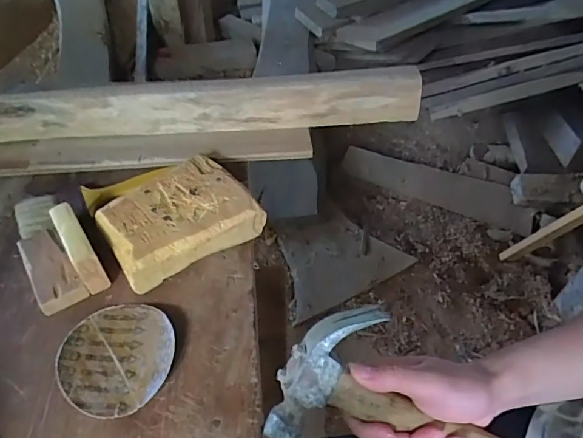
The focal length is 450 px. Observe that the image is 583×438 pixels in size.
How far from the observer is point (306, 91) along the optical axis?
0.513 meters

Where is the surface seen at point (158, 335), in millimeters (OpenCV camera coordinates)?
(-110, 96, 366)

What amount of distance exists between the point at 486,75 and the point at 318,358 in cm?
154.8

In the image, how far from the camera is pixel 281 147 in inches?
19.92

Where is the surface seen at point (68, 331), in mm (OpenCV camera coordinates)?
(-187, 94, 371)

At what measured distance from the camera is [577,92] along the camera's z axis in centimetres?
138.9

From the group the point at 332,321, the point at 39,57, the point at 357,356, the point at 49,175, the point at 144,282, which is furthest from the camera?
the point at 39,57

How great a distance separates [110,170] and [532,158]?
1.378 metres

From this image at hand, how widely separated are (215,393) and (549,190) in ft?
3.647

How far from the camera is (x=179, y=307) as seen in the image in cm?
38.8

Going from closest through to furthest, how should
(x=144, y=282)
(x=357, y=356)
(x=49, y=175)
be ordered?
(x=144, y=282) < (x=49, y=175) < (x=357, y=356)

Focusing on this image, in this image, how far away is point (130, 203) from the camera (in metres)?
0.413

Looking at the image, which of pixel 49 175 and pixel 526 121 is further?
pixel 526 121

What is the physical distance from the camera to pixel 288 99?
1.683 ft

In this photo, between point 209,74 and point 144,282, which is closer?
point 144,282

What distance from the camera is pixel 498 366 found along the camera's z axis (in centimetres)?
36.7

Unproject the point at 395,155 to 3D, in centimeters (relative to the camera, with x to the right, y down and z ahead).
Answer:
(37.2, -22.7, 161.4)

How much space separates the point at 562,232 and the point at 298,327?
0.706 m

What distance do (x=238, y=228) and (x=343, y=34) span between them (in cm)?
163.8

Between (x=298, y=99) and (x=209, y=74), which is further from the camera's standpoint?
(x=209, y=74)

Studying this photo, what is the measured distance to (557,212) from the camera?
1167mm

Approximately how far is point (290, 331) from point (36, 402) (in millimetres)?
893

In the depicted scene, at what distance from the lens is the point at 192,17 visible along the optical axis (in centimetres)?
203.5
